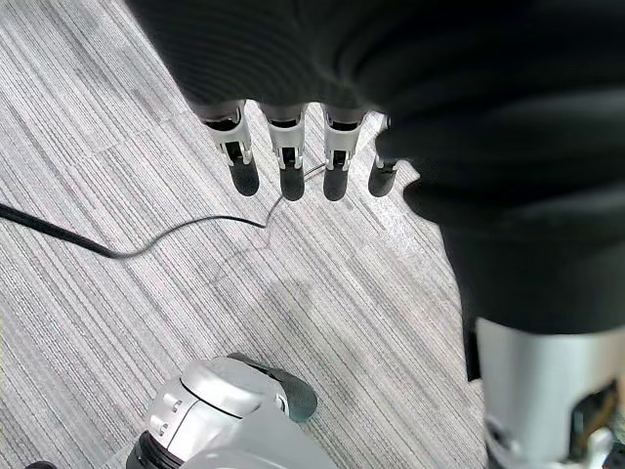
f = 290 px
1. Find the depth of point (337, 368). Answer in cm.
55.9 cm.
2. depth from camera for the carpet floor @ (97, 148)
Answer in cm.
54.8 cm.
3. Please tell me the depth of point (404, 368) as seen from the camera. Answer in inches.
23.2 in.
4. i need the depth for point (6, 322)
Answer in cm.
45.4 cm.
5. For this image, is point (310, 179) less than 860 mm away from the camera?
Yep.
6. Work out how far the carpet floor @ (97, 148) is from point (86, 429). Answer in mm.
477 mm.
